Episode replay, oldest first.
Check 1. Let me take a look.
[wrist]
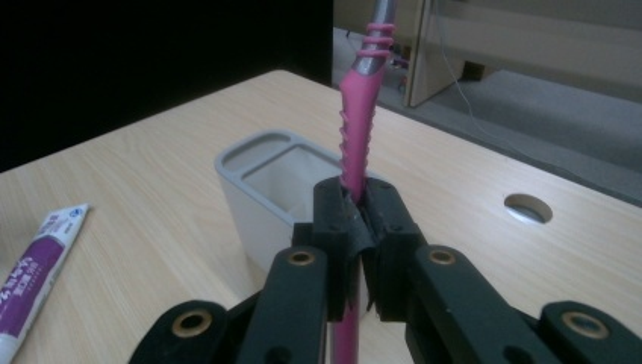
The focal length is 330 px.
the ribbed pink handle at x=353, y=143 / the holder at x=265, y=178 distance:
19.9 centimeters
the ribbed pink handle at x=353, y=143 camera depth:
9.3 centimeters
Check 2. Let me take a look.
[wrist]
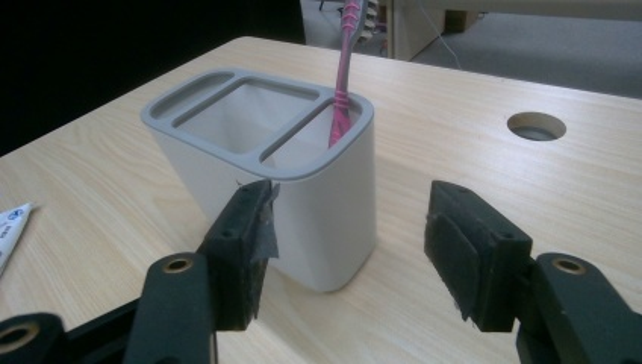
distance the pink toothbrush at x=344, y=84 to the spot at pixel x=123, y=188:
28.2 centimeters
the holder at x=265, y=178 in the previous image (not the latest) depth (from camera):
28.4 centimeters
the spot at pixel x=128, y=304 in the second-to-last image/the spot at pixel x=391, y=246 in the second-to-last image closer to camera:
The spot at pixel x=391, y=246 in the second-to-last image
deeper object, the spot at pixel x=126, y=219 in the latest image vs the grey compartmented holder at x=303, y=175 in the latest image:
The spot at pixel x=126, y=219 in the latest image
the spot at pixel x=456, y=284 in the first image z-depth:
6.3 centimeters
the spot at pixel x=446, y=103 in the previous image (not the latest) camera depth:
182.5 centimeters
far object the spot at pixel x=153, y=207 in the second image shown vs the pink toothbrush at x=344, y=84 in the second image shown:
The spot at pixel x=153, y=207 in the second image shown
